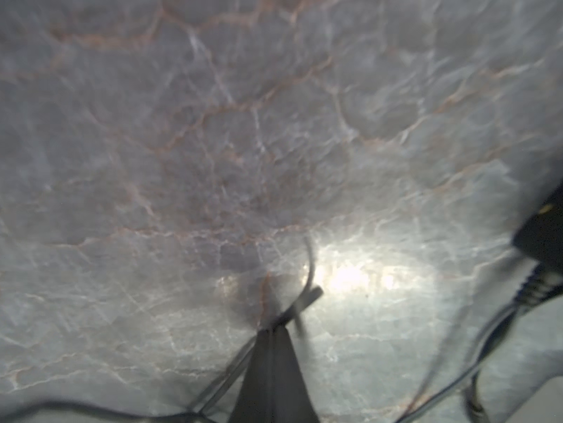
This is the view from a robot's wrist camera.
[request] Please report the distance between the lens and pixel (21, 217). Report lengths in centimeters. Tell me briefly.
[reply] 7.8 cm or so.
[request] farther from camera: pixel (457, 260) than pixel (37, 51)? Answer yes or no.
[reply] Yes
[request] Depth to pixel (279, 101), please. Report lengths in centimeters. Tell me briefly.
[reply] Maybe 6.8 cm.
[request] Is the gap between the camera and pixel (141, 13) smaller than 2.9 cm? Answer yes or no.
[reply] No
